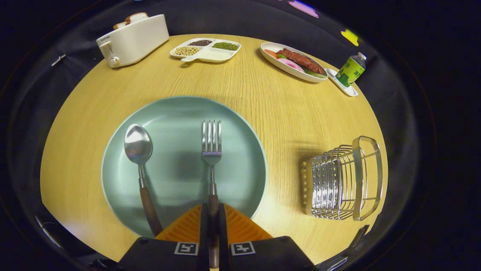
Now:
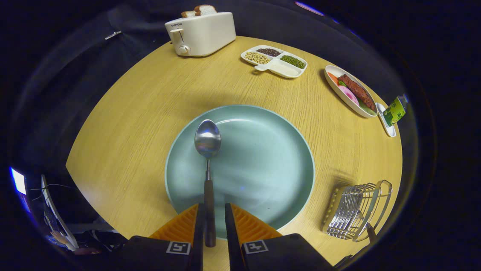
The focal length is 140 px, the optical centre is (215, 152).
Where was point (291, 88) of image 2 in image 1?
[223, 71]
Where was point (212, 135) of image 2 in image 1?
[140, 138]
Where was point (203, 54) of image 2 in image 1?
[133, 61]
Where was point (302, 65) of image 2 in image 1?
[236, 47]
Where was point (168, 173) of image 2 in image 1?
[107, 188]
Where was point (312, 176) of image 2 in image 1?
[262, 155]
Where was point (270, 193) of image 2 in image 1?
[223, 186]
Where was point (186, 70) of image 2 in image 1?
[118, 79]
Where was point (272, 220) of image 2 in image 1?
hidden
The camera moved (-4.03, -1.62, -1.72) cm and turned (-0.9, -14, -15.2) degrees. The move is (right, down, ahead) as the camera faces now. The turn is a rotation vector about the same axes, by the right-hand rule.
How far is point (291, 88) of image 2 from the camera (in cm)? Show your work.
In image 1: (223, 71)
Lens distortion: too large to triangulate
Estimated depth ≈ 23.5 cm
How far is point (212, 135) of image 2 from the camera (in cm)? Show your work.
In image 1: (140, 138)
Lens distortion: too large to triangulate
Estimated depth ≈ 19.7 cm
